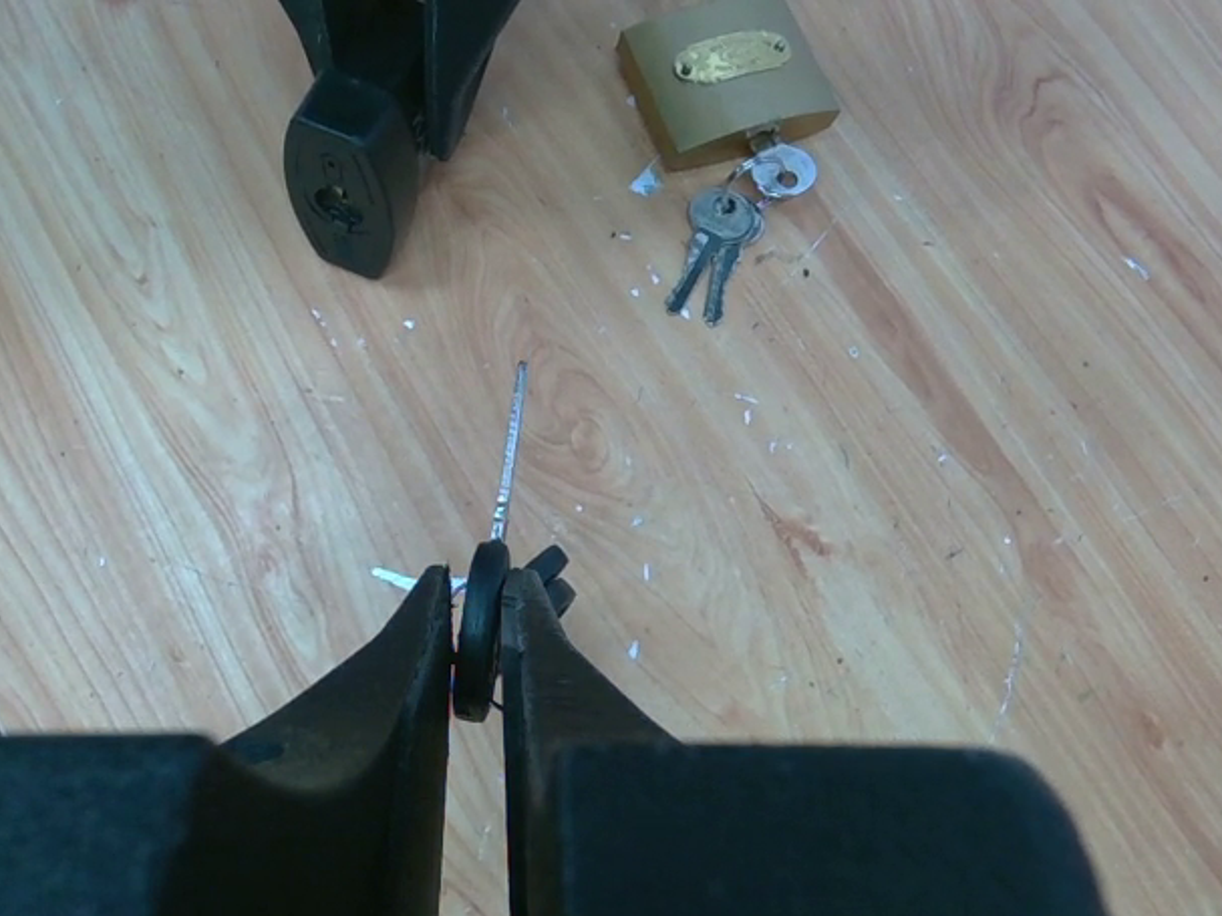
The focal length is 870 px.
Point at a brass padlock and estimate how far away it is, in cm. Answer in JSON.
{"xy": [725, 79], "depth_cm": 25.6}
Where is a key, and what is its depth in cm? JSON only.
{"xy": [719, 212], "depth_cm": 25.9}
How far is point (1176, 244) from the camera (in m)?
0.28
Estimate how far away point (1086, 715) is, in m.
0.24
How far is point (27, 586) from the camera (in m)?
0.22
